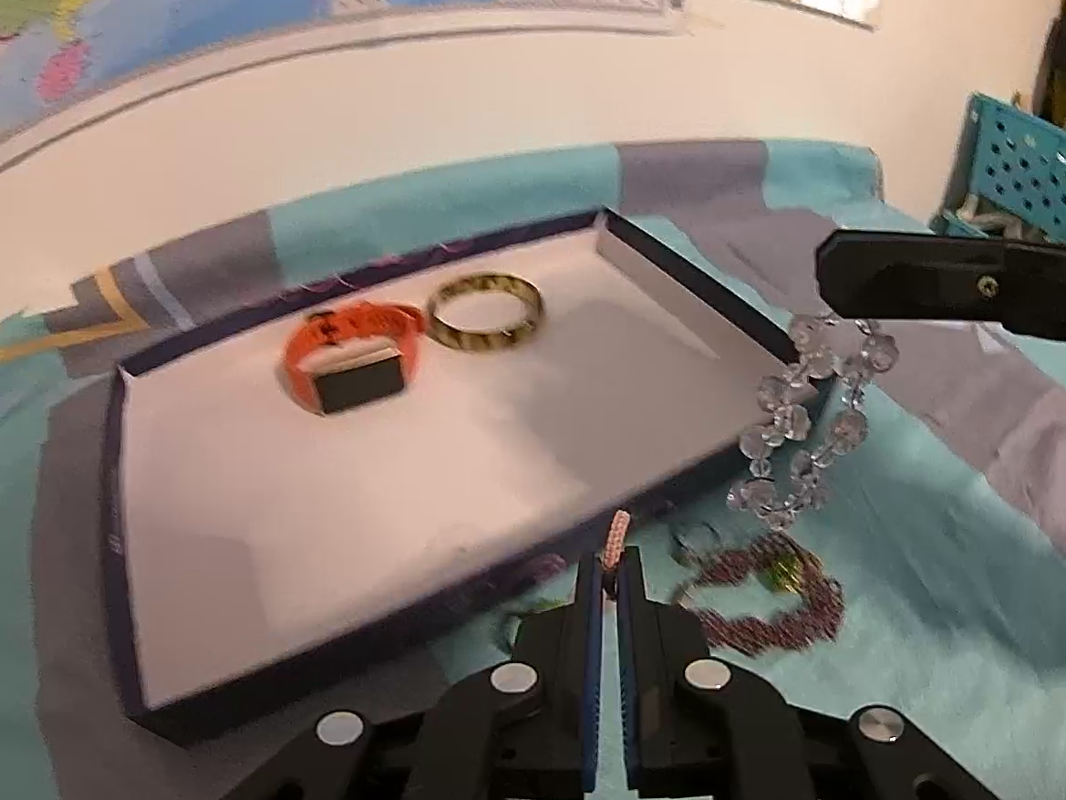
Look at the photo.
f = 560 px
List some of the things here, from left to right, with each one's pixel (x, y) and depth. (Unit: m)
orange smart watch: [349, 356]; 0.220 m
gold patterned bangle: [439, 331]; 0.265 m

